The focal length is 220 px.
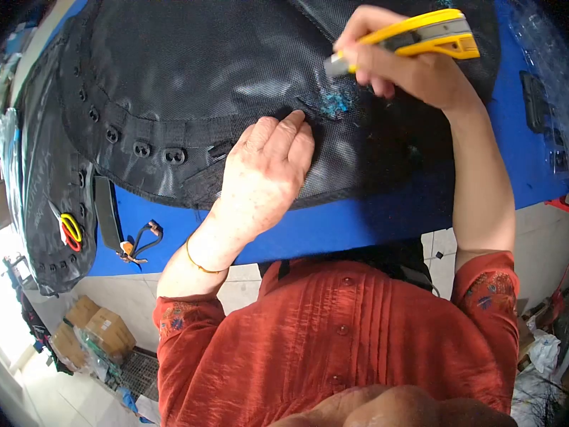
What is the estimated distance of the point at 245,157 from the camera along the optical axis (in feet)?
0.620

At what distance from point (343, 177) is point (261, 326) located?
198mm

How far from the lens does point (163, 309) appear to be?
0.275 m

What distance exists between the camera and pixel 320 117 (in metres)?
0.232

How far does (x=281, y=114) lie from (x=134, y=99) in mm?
245

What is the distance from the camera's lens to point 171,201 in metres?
0.298

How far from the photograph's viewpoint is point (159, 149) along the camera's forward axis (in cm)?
27.1

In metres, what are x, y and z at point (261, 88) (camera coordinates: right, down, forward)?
(-0.027, -0.149, 0.228)

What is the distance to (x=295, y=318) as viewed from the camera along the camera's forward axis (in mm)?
216

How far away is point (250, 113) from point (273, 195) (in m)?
0.116

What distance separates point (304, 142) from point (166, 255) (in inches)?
12.36

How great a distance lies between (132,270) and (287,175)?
1.370ft

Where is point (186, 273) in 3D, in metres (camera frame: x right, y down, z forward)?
(-0.134, 0.081, 0.268)

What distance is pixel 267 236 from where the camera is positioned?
0.962 feet

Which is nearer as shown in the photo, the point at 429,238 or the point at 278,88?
the point at 278,88

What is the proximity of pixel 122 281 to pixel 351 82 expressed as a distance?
2514 millimetres

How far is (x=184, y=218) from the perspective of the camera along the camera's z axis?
311 mm

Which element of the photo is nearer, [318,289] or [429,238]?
[318,289]

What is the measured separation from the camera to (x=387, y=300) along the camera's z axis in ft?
0.668

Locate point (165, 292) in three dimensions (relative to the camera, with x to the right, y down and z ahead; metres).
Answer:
(-0.190, 0.124, 0.292)
